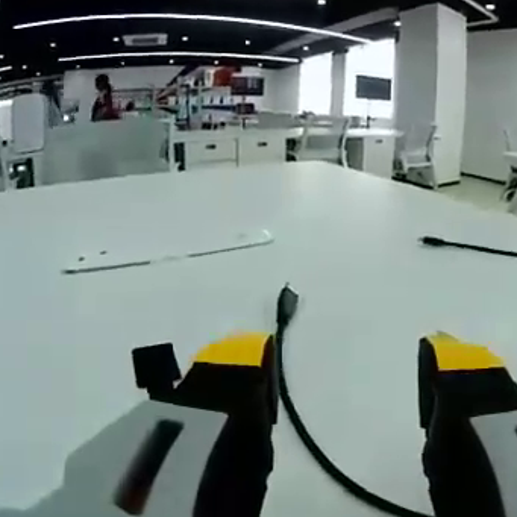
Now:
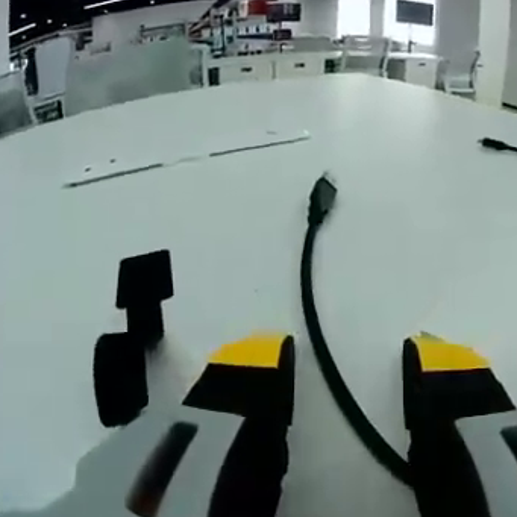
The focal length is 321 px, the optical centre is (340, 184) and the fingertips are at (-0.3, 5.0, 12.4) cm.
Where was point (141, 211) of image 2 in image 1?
[139, 307]
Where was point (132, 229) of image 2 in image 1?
[129, 325]
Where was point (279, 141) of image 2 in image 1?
[248, 244]
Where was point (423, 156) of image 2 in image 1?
[378, 258]
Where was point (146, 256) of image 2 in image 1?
[154, 347]
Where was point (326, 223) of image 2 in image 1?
[291, 323]
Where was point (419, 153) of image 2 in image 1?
[374, 255]
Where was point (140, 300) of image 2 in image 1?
[156, 382]
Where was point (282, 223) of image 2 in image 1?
[253, 323]
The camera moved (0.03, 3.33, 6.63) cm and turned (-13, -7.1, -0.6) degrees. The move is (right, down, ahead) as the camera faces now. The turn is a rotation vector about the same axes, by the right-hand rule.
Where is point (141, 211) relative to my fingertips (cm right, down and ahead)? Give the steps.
In image 1: (139, 307)
Lens distortion: too large to triangulate
Depth by eye ≈ 22.0 cm
Right of the camera ≈ -15.8 cm
Down from the camera ≈ 2.2 cm
From the fingertips = (right, down, depth) - fingertips = (-15.8, 2.2, 22.0) - (-0.3, 5.0, 12.4) = (-15.5, -2.8, 9.6) cm
Would the fingertips close on that exact spot? no
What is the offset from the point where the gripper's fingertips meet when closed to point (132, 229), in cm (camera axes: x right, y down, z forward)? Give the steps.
In image 1: (129, 325)
Lens distortion: too large to triangulate
Depth by eye ≈ 19.7 cm
Right of the camera ≈ -15.1 cm
Down from the camera ≈ 3.3 cm
From the fingertips = (right, down, depth) - fingertips = (-15.1, 3.3, 19.7) - (-0.3, 5.0, 12.4) = (-14.8, -1.7, 7.3) cm
Would the fingertips close on that exact spot? no
